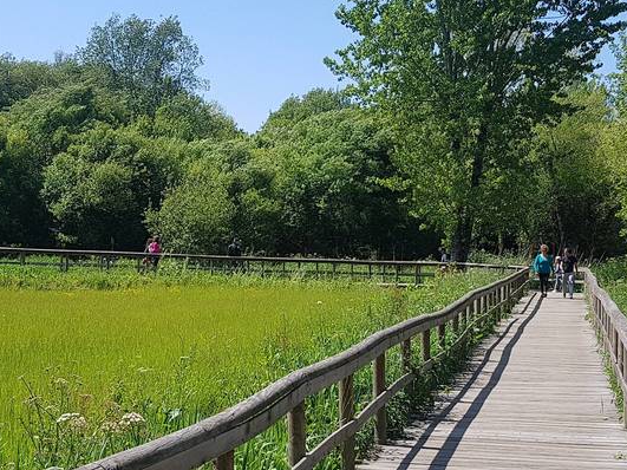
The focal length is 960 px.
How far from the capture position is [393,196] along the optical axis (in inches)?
2261

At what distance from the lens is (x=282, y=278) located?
3333cm

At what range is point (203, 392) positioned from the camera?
26.9 ft

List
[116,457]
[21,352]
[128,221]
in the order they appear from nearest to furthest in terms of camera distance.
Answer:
[116,457] → [21,352] → [128,221]

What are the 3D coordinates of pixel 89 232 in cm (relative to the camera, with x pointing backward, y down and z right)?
(-5462, -16, -1277)

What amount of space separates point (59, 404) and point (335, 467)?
2153mm

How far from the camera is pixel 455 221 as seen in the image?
39.8 meters

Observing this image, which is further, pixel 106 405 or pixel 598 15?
pixel 598 15

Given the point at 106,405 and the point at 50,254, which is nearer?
the point at 106,405

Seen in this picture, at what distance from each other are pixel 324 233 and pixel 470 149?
1945 centimetres

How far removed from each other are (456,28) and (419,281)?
9.83m

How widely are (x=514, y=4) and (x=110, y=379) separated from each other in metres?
29.1

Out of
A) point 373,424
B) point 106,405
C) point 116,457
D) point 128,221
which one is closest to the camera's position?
point 116,457

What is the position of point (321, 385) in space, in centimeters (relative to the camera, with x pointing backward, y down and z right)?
(-630, 99, 5)

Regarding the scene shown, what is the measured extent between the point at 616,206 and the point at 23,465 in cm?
5349

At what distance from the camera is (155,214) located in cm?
4806

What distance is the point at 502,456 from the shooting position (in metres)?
8.22

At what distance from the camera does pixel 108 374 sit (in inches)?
415

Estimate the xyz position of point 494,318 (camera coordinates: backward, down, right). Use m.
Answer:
(-20.86, 1.82, 3.95)

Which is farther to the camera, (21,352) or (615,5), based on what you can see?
(615,5)

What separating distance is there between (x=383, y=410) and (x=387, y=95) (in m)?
31.3

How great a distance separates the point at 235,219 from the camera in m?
52.3

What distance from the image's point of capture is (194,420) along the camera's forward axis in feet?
23.4
